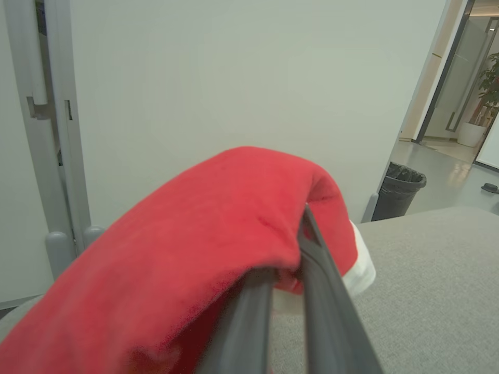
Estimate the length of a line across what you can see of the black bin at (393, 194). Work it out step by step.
Real size ≈ 14.4 cm
Opposite edges: (379, 190), (411, 201)
Apparent size = √((411 − 379)² + (201 − 190)²) = 34 px
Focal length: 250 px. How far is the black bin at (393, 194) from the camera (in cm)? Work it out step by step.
Distance from the camera = focal length × real size ÷ apparent size = 250 × 14.4 ÷ 34 = 105.9 cm
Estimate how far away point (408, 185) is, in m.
1.027
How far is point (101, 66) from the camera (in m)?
0.444
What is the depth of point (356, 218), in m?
1.076
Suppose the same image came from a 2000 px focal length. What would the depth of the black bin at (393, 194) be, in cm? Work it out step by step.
Distance from the camera = focal length × real size ÷ apparent size = 2000 × 14.4 ÷ 34 = 847.1 cm
